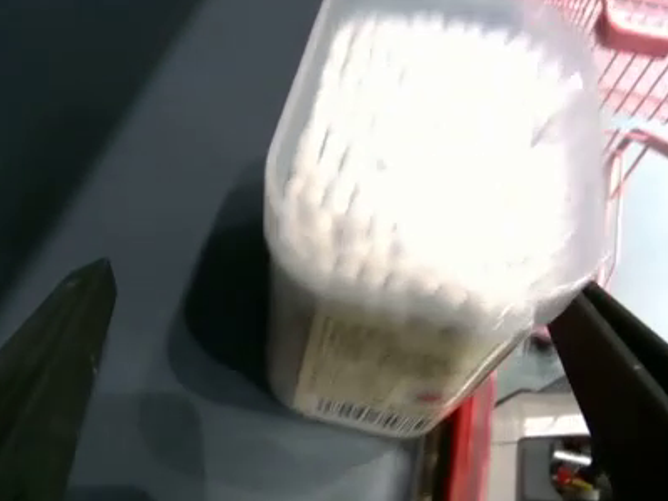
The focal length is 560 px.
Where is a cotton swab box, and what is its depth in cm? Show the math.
Pixel: (422, 213)
Edges: (263, 216), (603, 216)
Size in pixels = 603 - 263 = 340 px
Real size: about 6.4 cm
Depth = focal length * real size / size in pixels = 560 * 6.4 / 340 = 10.5 cm
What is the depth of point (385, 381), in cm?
12.4
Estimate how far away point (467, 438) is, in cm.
15.9
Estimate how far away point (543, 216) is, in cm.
10.3
